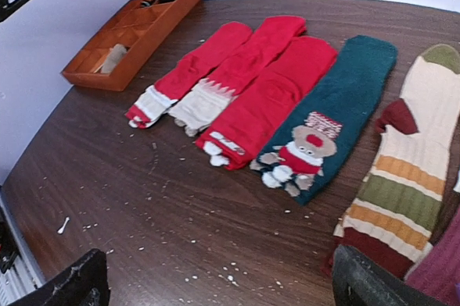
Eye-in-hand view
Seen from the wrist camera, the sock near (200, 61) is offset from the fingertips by 3 centimeters left.
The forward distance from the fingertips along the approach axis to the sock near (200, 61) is 41 centimeters.
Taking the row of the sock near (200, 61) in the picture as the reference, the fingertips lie below it.
